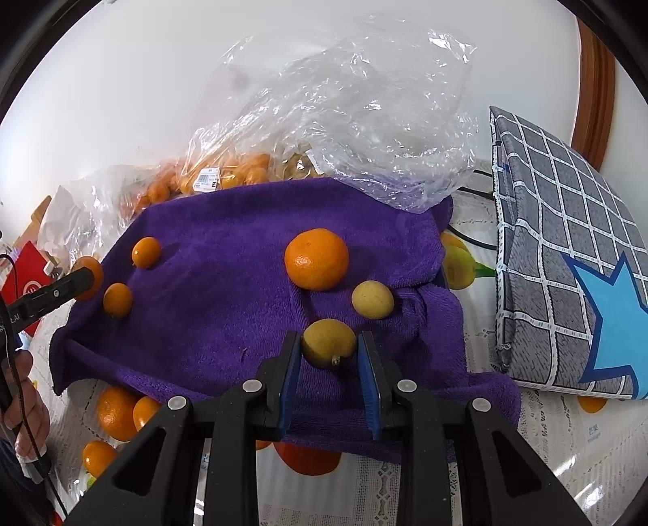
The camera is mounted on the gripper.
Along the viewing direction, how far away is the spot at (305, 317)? 157 millimetres
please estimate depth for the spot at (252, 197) 239 millimetres
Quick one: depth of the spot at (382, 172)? 204 millimetres
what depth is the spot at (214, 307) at 174 millimetres
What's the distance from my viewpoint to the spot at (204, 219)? 253 millimetres
